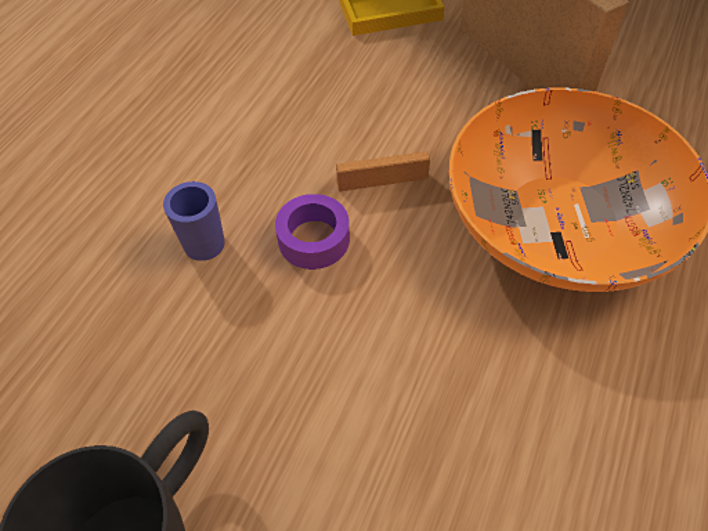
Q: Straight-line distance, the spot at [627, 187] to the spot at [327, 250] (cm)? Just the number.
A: 21.3
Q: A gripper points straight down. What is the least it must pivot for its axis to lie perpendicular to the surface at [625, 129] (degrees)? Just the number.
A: 57
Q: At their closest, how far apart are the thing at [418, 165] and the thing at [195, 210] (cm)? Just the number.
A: 8.5
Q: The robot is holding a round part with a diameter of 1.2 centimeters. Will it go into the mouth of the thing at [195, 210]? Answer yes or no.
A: Yes
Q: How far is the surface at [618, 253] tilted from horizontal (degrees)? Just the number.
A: 28
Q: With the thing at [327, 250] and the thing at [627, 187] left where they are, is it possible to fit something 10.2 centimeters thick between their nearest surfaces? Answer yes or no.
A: No
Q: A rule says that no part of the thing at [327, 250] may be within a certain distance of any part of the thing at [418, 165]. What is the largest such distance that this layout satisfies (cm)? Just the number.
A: 2.0
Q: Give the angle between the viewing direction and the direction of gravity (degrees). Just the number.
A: 34
